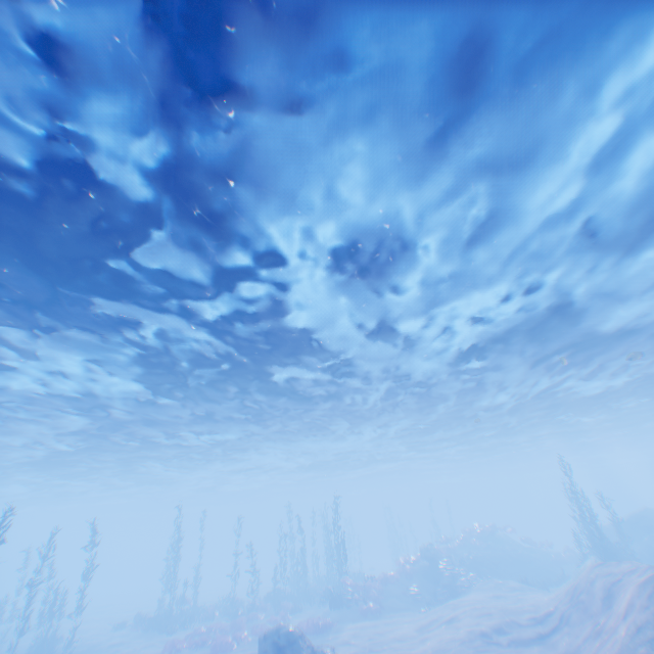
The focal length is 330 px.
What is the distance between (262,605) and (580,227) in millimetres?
34821

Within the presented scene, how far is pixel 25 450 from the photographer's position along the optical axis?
83.6ft

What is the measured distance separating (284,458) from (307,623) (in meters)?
16.7

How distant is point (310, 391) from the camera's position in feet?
65.8

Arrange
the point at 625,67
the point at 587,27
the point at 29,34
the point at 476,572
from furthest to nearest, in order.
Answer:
the point at 476,572
the point at 625,67
the point at 587,27
the point at 29,34

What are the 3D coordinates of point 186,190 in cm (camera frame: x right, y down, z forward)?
(-340, -330, 791)

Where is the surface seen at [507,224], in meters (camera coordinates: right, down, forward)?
(5.37, -3.06, 9.73)

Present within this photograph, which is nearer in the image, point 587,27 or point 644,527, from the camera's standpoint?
point 587,27

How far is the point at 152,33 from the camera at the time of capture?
5434 millimetres

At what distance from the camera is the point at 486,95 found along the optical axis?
6.68m

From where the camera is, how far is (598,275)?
12320 mm

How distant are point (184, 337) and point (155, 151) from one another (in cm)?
805

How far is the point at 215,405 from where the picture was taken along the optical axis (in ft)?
67.6

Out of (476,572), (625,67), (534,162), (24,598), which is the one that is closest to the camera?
(625,67)

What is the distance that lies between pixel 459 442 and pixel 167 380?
33.7m

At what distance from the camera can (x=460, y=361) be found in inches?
711

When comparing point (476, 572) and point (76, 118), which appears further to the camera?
point (476, 572)

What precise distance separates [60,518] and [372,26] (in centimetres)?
10424

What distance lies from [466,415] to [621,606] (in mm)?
17047

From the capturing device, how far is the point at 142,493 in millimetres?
50938

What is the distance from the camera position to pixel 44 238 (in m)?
8.74

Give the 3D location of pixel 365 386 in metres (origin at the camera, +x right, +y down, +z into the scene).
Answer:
(2.36, 3.68, 20.14)
